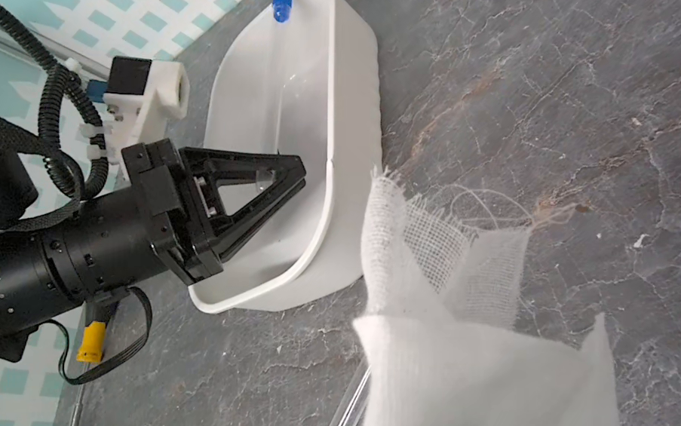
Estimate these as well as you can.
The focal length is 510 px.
As the crow flies, the yellow-and-black-handled screwdriver at 91,344 to the spot at 294,295 is 15.6 in.
Comparing the spot at 294,295 and the yellow-and-black-handled screwdriver at 91,344, the smaller distance from the camera belongs to the spot at 294,295.
The distance between the lens and the spot at 480,102 is 12.9 in.
Along the camera's viewing axis, the spot at 266,96 is 19.9 in out.
A straight line from the spot at 663,70 to the spot at 543,197 would be 3.4 in long.
The real-world distance between the spot at 480,102 and the spot at 266,96 is approximately 9.6 in.
The spot at 616,98 has a depth from the camera of 10.1 in.
Seen from the camera, the spot at 663,70 lies at a depth of 9.5 in.
